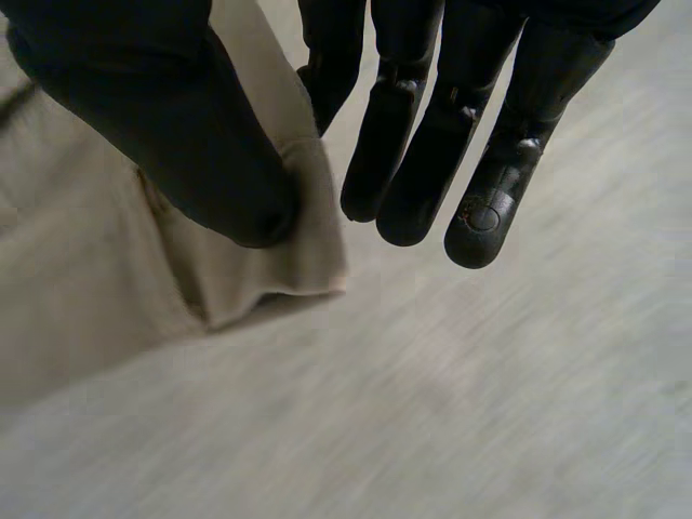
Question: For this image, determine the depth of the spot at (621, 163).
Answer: 65.1 cm

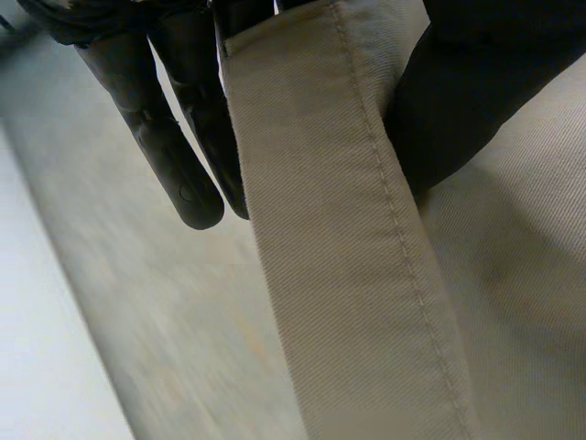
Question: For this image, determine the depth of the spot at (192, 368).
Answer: 54.7 cm

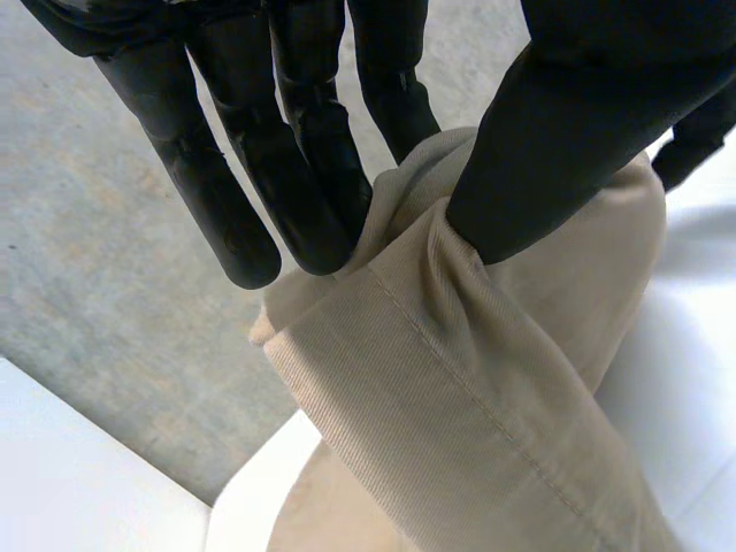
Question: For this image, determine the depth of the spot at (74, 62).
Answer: 60.3 cm

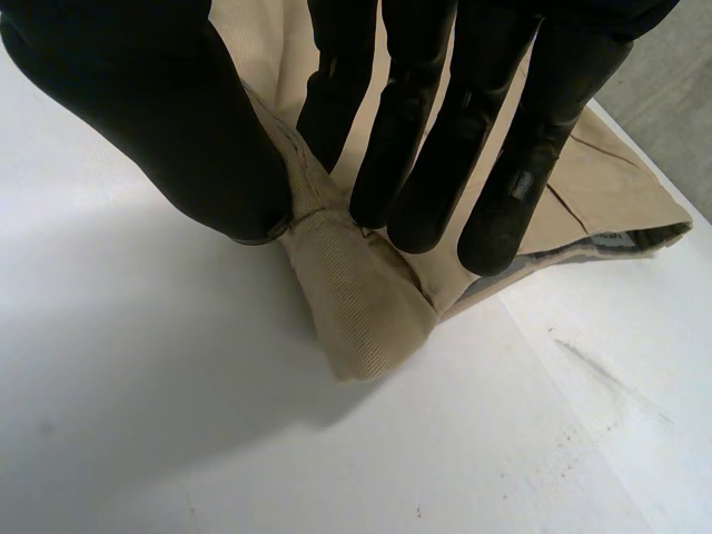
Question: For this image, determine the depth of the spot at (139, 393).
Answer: 10.9 cm

